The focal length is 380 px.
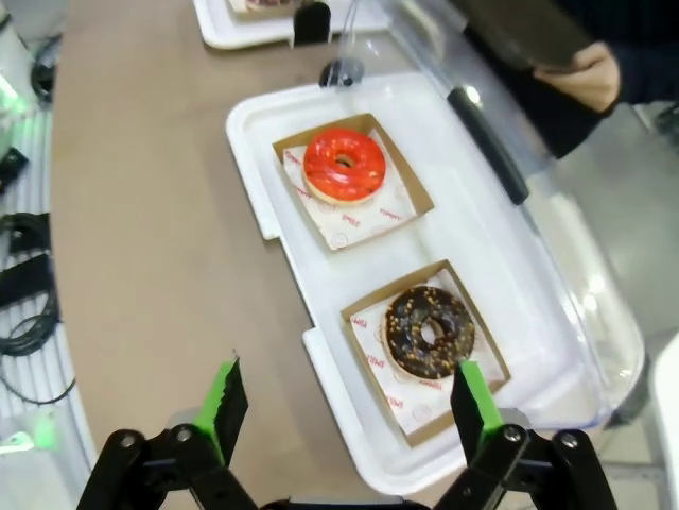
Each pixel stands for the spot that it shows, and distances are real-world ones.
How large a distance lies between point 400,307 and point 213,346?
0.607ft

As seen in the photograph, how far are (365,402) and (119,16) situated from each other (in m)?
0.70

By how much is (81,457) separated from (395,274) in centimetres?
49.2

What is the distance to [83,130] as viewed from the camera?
40.7 centimetres

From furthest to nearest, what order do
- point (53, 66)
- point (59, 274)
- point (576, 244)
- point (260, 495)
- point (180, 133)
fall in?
point (53, 66) → point (180, 133) → point (59, 274) → point (260, 495) → point (576, 244)

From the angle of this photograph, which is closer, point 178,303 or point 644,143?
point 178,303

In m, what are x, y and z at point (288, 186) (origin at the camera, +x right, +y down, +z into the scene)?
(-0.056, -0.084, 0.410)

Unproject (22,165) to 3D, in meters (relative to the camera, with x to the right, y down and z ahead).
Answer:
(-0.584, -0.182, 0.517)

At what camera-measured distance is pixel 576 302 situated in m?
0.22

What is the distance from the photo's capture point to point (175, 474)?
0.286ft

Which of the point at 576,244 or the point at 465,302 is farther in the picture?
the point at 465,302

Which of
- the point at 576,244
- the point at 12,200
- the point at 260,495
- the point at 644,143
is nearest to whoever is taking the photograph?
the point at 576,244

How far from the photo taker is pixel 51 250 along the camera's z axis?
18.69 inches

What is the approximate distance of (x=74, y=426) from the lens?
1.356 ft

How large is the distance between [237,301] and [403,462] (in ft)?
0.74

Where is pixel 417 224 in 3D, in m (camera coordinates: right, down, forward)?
(0.088, -0.044, 0.427)

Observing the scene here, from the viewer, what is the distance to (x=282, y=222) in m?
0.39

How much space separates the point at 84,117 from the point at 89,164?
8.6cm

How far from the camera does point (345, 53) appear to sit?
15.52 inches

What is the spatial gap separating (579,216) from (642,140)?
2.79m

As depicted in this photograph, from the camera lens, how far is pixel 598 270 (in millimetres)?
239

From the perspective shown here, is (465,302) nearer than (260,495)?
No

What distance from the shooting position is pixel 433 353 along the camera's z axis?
34.9 centimetres
